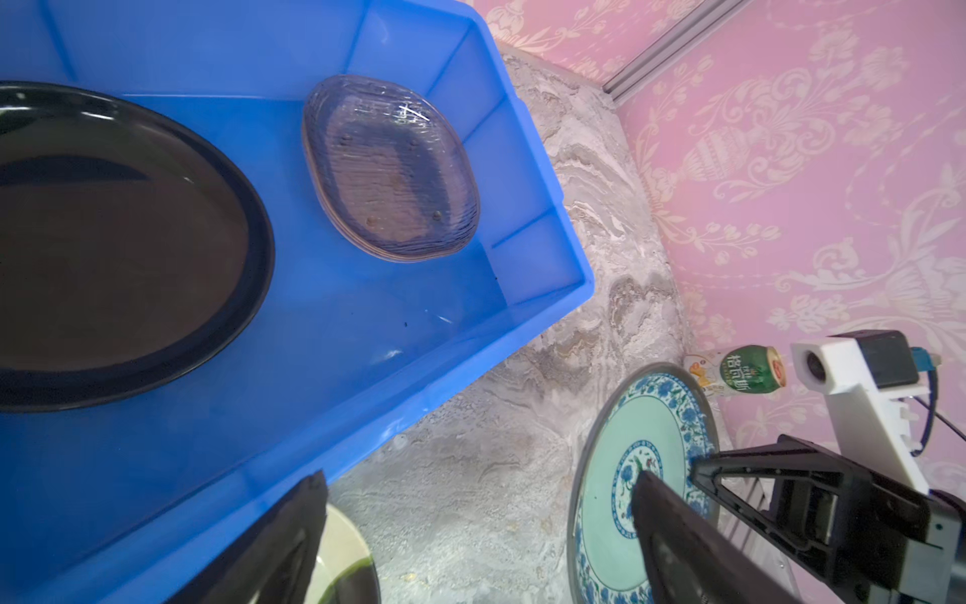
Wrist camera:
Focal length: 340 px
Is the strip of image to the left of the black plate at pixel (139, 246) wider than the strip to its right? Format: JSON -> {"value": "no"}
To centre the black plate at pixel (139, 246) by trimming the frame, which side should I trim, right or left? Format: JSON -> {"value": "right"}
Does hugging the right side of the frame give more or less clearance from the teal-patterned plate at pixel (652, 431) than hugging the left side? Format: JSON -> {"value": "less"}
